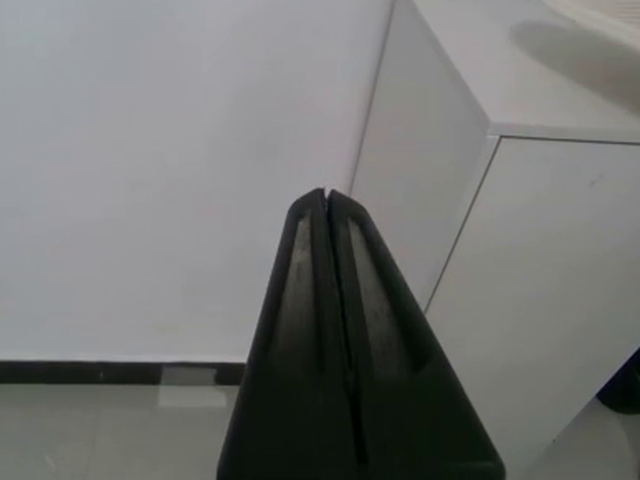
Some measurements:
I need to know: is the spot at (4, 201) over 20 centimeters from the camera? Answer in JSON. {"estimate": true}
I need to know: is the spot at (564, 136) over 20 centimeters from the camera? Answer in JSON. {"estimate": true}
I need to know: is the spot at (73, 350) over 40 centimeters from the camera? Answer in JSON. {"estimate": true}
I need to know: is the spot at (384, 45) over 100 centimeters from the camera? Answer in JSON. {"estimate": false}
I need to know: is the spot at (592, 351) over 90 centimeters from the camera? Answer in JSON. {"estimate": false}
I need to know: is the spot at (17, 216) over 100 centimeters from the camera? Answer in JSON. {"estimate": false}
